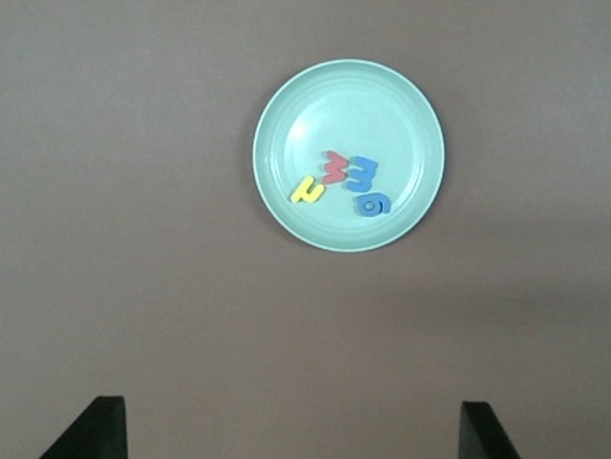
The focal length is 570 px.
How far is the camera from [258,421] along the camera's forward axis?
2.175 feet

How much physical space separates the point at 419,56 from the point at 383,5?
66mm

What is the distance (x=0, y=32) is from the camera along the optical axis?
61.0cm

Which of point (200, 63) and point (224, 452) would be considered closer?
point (200, 63)

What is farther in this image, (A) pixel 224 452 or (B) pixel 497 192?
(A) pixel 224 452

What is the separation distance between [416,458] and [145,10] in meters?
0.584

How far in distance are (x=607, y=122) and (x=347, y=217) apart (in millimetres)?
301

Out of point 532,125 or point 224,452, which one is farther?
point 224,452

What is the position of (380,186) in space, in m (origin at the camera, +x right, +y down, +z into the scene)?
(0.081, -0.046, 0.612)

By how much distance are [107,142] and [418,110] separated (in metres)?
0.336

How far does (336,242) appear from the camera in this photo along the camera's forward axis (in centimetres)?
60.9

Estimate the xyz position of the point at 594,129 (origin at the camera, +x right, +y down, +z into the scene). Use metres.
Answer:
(0.314, -0.108, 0.600)

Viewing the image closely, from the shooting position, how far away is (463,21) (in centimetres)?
58.9

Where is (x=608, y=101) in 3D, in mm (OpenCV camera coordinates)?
(329, -138, 595)

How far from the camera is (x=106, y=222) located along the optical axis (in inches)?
25.02

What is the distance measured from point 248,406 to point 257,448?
51 millimetres

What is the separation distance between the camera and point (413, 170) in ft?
1.984

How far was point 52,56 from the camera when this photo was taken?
612 millimetres

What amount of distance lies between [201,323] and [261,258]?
0.101 m

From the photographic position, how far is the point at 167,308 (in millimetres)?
647

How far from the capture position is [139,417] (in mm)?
668
